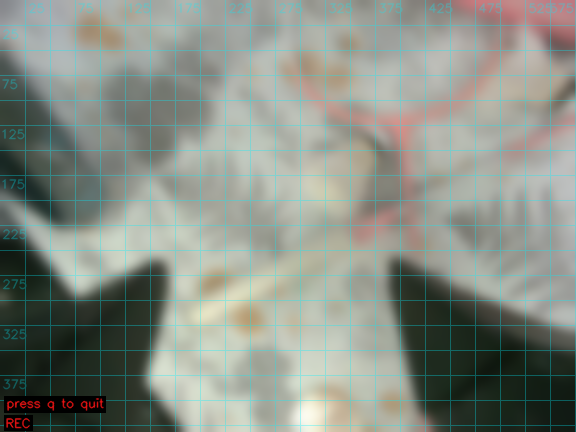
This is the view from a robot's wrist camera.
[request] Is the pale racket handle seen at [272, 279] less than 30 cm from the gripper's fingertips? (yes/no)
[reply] yes
